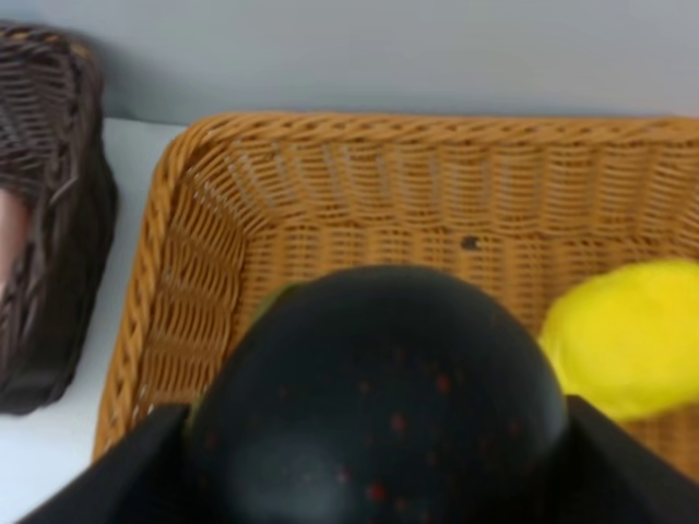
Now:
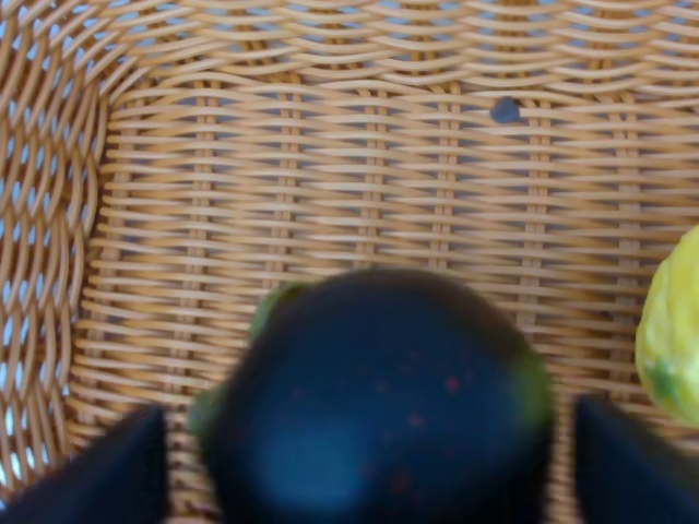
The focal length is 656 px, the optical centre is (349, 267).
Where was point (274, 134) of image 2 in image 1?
[339, 255]
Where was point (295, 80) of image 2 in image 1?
[352, 225]
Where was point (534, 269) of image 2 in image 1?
hidden
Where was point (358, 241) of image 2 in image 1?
hidden
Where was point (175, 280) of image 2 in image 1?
hidden
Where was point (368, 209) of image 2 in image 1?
hidden
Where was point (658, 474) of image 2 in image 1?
on the gripper
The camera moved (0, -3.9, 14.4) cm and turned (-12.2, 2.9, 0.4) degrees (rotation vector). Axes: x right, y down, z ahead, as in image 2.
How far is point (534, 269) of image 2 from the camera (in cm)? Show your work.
Same point in image 1: hidden, so can't triangulate
Estimated depth ~ 22.3 cm
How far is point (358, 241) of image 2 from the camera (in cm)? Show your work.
Same point in image 1: hidden, so can't triangulate
Estimated depth ~ 23.1 cm
